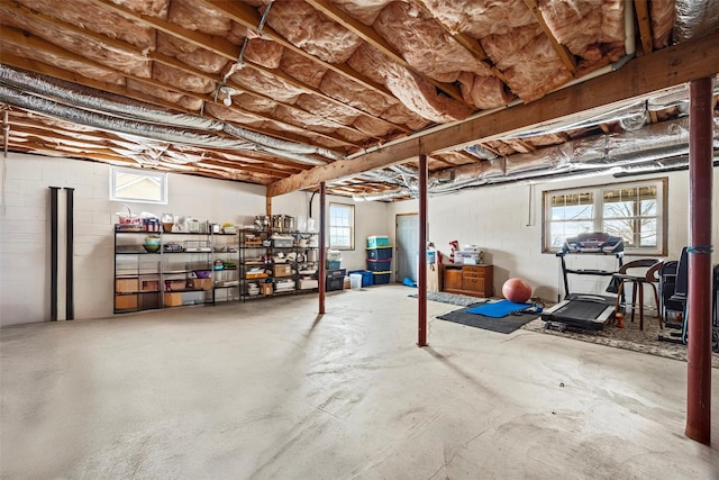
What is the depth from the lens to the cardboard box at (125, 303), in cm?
522.7
